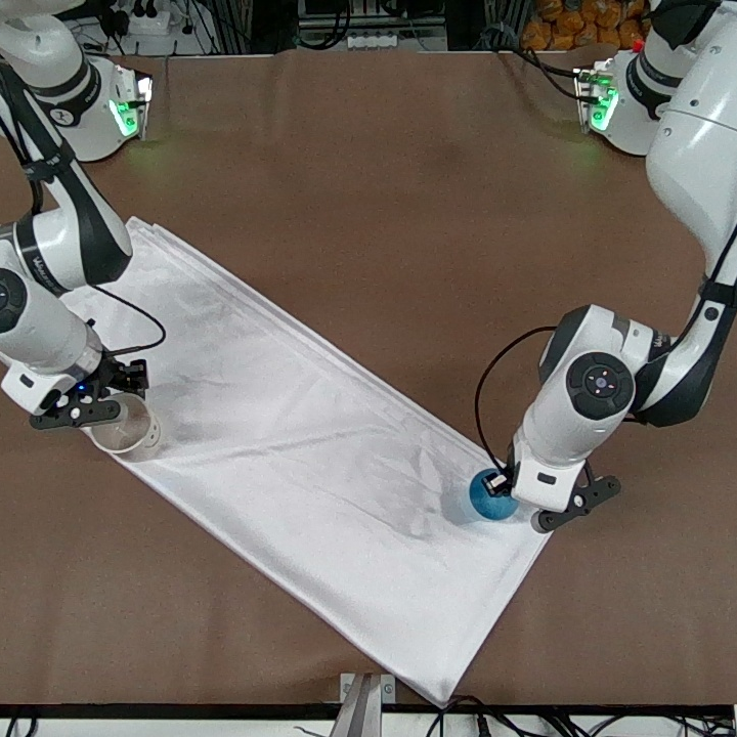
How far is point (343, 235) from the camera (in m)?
1.21
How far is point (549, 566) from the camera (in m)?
1.00
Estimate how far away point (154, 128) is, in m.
1.30
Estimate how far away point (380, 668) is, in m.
0.95
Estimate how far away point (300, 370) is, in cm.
111.4
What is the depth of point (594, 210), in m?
1.21
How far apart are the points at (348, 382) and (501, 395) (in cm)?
25.0
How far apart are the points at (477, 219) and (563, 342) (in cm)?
53.7
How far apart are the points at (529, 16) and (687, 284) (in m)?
1.29
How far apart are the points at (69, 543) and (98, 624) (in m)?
0.13
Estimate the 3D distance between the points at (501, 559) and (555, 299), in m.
0.45
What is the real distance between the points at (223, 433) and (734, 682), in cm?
82.8
